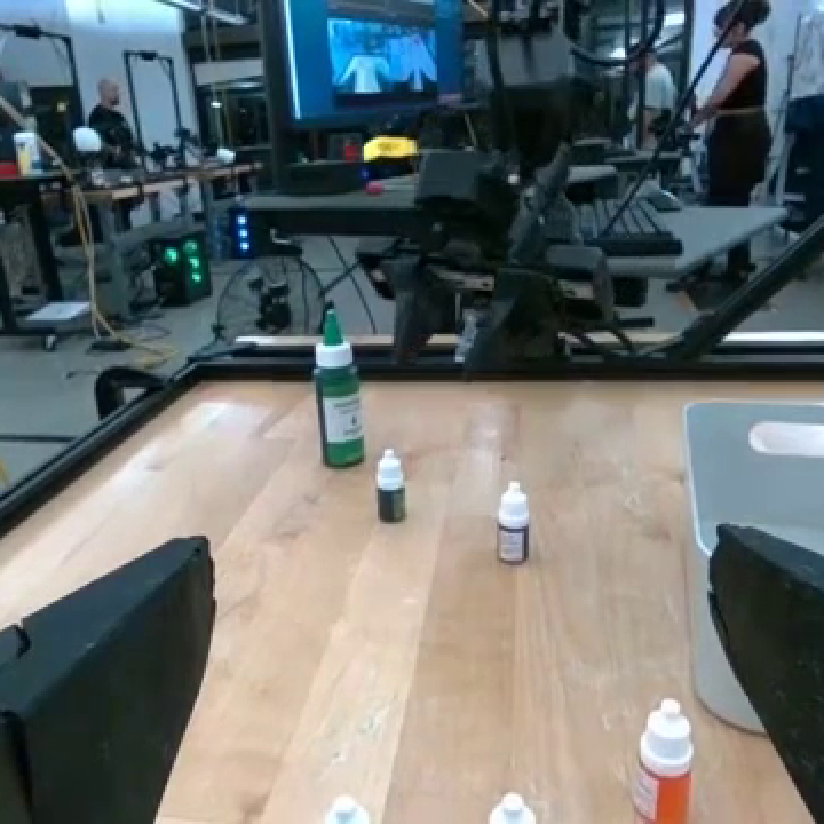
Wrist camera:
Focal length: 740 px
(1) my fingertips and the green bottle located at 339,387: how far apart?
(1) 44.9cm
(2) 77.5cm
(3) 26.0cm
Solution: (1) 44.9cm
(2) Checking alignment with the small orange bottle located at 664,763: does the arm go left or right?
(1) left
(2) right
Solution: (2) right
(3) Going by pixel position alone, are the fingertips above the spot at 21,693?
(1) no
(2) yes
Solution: (2) yes
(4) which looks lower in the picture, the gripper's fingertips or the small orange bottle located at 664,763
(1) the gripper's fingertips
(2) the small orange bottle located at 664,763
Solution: (2) the small orange bottle located at 664,763
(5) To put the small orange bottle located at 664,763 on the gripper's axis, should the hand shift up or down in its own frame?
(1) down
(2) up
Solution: (1) down
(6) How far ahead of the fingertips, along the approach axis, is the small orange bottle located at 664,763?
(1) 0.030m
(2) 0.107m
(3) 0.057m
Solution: (2) 0.107m
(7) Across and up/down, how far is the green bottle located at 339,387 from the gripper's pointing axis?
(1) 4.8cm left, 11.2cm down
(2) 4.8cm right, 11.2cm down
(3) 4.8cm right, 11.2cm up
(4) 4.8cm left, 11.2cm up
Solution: (1) 4.8cm left, 11.2cm down
